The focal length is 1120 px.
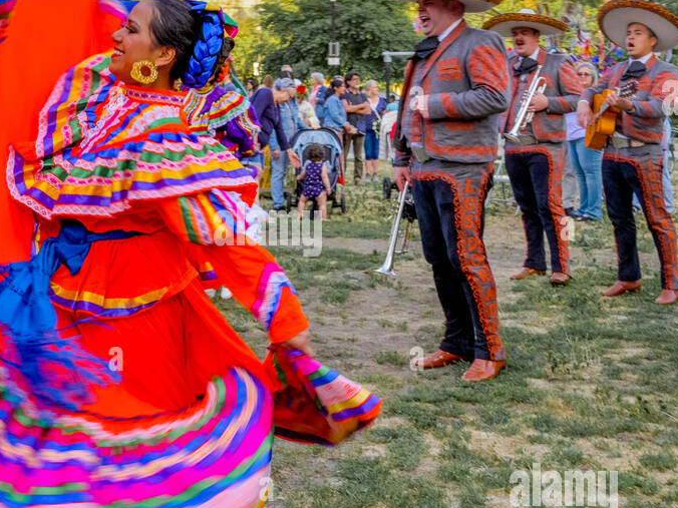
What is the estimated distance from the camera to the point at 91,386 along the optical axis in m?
3.32

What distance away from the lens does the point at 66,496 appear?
2947 millimetres

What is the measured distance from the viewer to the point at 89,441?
10.3 ft

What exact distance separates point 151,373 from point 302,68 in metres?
31.3

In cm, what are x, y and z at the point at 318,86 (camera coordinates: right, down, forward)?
(-35, -276, 1850)

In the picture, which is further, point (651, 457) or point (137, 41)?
point (651, 457)

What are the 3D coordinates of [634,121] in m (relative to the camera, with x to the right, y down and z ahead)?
(2.39, -1.07, 9.26)

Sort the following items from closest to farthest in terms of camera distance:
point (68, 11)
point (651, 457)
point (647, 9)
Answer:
point (68, 11), point (651, 457), point (647, 9)

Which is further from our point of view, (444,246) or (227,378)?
(444,246)

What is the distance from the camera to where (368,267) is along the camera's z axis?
11135 millimetres

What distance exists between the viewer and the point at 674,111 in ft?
29.8

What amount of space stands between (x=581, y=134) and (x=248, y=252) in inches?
483

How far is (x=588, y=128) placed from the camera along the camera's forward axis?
9.54 metres

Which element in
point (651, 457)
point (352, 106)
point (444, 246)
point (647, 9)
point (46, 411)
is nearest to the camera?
point (46, 411)

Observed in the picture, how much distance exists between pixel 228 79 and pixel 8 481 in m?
1.54

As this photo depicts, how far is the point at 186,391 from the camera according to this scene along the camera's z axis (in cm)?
349

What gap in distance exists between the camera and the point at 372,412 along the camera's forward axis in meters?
3.42

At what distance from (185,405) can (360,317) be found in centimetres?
545

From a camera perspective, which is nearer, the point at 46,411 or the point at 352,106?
the point at 46,411

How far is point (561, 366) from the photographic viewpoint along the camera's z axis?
7182mm

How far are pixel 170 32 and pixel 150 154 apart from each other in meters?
0.42

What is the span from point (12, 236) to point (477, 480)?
99.7 inches

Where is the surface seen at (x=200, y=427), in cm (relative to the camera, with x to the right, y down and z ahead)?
(-40, 51, 322)
